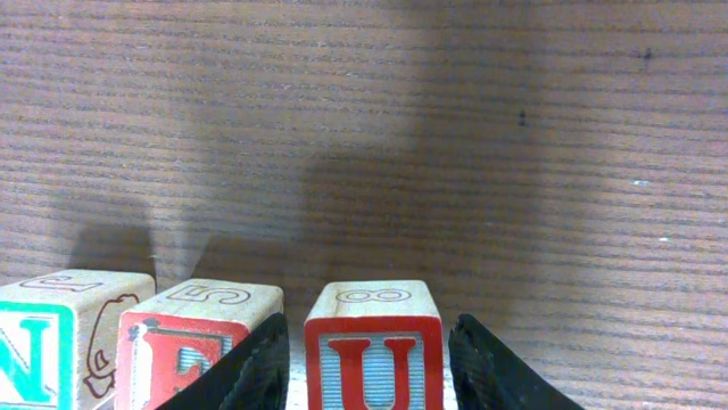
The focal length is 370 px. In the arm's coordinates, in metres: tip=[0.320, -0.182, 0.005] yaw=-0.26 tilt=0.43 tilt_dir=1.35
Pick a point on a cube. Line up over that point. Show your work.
Cube: at (372, 328)
Where the gripper would land: (363, 336)
Gap right in the picture ≈ 0.002 m
Gap up in the picture ≈ 0.007 m
Picture right, in the arm's axes = (cos(yaw), sin(yaw)) = (cos(-0.26), sin(-0.26)) = (0.966, -0.257)
Picture up, in the arm's axes = (-sin(yaw), cos(yaw)) = (0.257, 0.966)
Move = gap right × picture right + gap up × picture up = 0.002 × (0.966, -0.257) + 0.007 × (0.257, 0.966) = (0.004, 0.006) m
New position = tip + move = (0.320, -0.182) + (0.004, 0.006) = (0.324, -0.176) m
Distance to move = √(0.004² + 0.006²) = 0.007 m
Lined up to begin with (within 0.02 m)? 0.007 < 0.02, so yes
